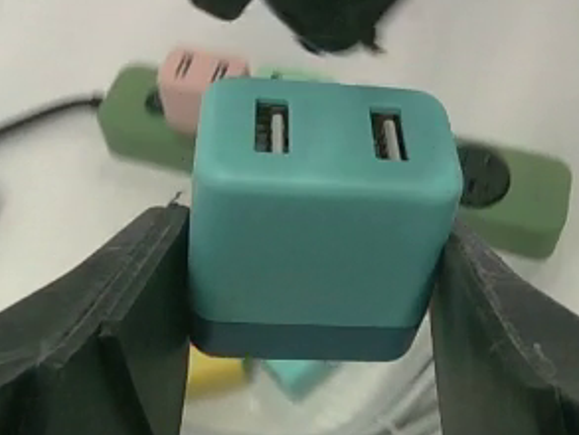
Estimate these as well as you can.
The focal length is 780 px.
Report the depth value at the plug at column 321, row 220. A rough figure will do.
About 11 centimeters.
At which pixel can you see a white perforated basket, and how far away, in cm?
I can't see the white perforated basket here.
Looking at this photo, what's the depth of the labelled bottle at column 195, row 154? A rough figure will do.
No labelled bottle in view, so I can't say.
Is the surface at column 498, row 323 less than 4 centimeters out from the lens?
No.
